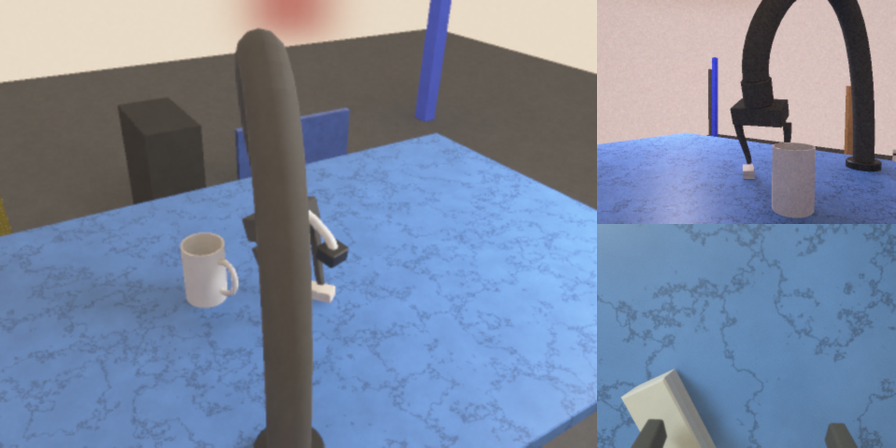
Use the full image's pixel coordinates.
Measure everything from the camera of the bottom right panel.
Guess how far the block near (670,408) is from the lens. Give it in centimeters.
Estimated at 12.0 cm.
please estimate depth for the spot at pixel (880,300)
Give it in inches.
Depth: 5.1 in.
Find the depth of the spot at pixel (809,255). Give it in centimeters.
12.8 cm from the camera.
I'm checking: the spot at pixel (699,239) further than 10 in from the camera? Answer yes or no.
No
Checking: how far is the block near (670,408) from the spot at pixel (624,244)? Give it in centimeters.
My estimate is 9.9 cm.
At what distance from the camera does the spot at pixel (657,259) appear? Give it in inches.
Roughly 5.1 in.
